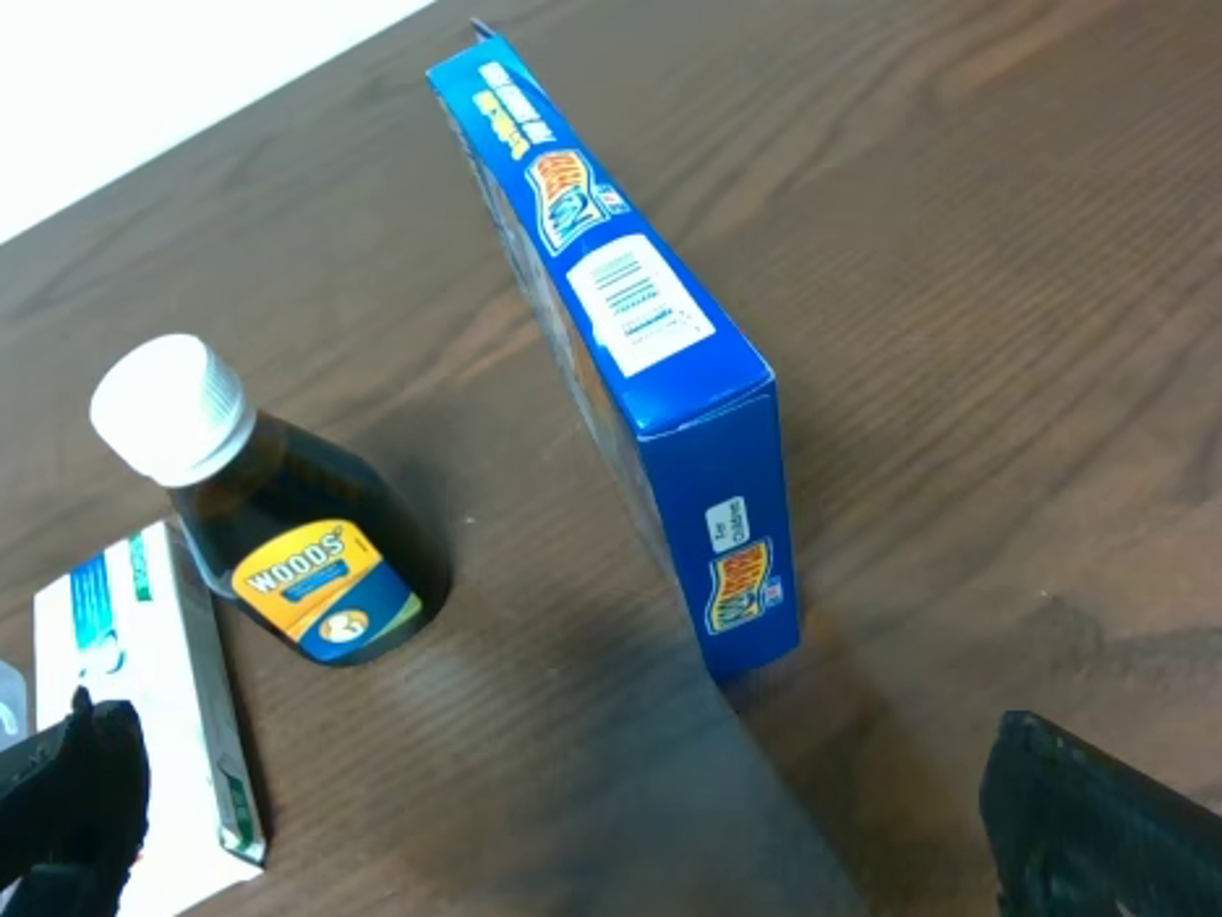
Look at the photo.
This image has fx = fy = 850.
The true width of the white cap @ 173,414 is 34 mm.
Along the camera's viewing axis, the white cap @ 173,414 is 184 mm out.
